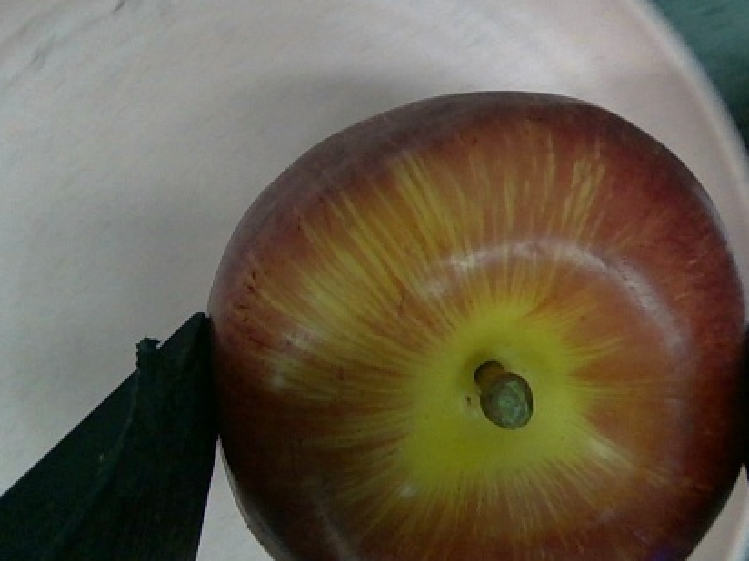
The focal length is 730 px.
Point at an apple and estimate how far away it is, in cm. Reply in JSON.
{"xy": [477, 307], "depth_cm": 8.4}
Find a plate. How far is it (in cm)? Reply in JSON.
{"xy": [64, 95], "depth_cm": 17.1}
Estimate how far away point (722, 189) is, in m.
0.174
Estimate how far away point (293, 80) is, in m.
0.182
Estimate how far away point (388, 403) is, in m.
0.084
